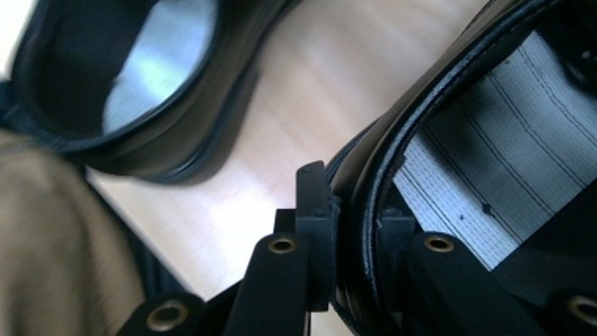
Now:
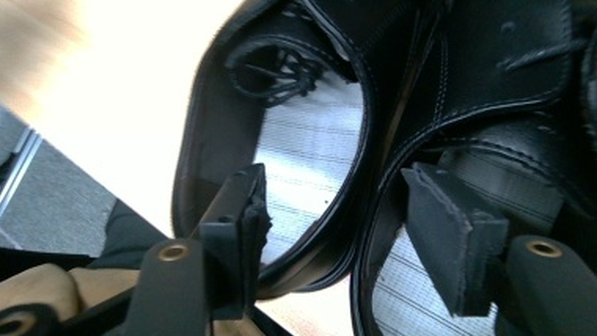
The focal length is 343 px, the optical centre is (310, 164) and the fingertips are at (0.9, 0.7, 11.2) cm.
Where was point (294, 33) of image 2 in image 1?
out of view
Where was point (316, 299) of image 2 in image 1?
[174, 202]
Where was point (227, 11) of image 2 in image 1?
out of view
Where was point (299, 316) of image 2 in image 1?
[153, 215]
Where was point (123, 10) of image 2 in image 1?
out of view
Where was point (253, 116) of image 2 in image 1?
[135, 9]
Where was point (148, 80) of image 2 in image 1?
out of view
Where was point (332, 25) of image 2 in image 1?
out of view
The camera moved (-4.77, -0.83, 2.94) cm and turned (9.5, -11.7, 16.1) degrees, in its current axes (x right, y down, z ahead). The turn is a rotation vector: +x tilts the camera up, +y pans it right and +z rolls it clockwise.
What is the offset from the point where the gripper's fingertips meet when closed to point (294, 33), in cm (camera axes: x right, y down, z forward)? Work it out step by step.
In image 1: out of view, so can't triangulate
Estimated depth: about 15.2 cm
Right of the camera = (x - centre x) * depth / focal length = (294 - 310) * 15.2 / 343 = -0.7 cm
Down from the camera = (y - centre y) * depth / focal length = (33 - 164) * 15.2 / 343 = -5.8 cm
Offset = (right, down, depth) - fingertips = (-0.7, -5.8, 15.2) - (0.9, 0.7, 11.2) = (-1.6, -6.5, 4.0) cm
Between the fingers? no
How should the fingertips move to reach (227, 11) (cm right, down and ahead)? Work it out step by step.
In image 1: out of view, so can't triangulate
Estimated depth: about 24.6 cm
Right of the camera = (x - centre x) * depth / focal length = (227 - 310) * 24.6 / 343 = -6.0 cm
Down from the camera = (y - centre y) * depth / focal length = (11 - 164) * 24.6 / 343 = -11.0 cm
Offset = (right, down, depth) - fingertips = (-6.0, -11.0, 24.6) - (0.9, 0.7, 11.2) = (-6.9, -11.7, 13.4) cm
Between the fingers? no
